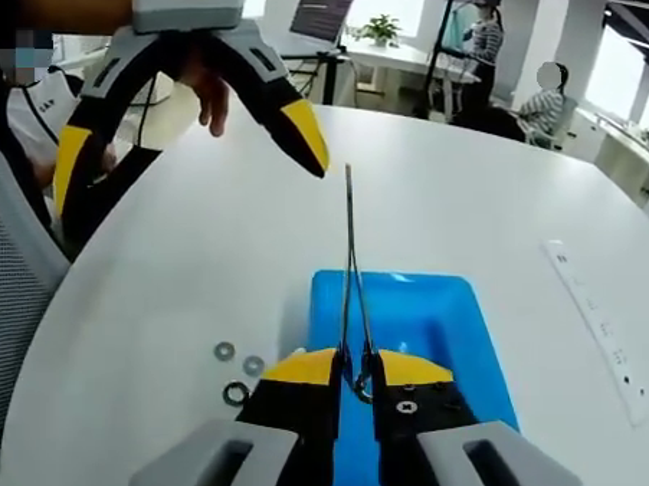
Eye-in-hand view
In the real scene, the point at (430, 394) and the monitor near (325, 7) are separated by 92.4 centimetres, point to point.
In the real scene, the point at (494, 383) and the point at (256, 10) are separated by 448.8 centimetres, point to point.
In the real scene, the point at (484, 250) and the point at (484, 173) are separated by 23.9 centimetres, point to point.
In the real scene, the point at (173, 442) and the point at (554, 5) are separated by 470.8 centimetres, point to point.
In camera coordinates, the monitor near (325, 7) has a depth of 67.2 centimetres.
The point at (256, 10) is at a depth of 314.2 centimetres.
